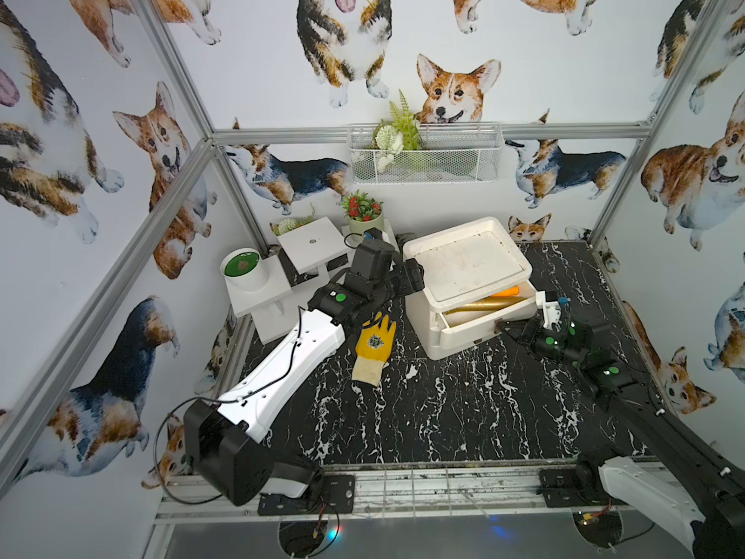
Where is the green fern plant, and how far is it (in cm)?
(402, 132), 82.5 cm
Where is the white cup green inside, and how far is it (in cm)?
(245, 268), 86.9 cm
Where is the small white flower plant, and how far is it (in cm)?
(286, 225), 106.9 cm
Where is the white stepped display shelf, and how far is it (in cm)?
(313, 247), 92.7 cm
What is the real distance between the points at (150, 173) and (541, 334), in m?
0.887
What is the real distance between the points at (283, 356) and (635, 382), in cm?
55.2
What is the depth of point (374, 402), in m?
0.886
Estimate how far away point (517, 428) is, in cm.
84.5
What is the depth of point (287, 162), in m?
1.014
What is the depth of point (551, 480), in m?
0.765
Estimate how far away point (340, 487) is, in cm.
75.9
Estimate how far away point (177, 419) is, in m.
0.804
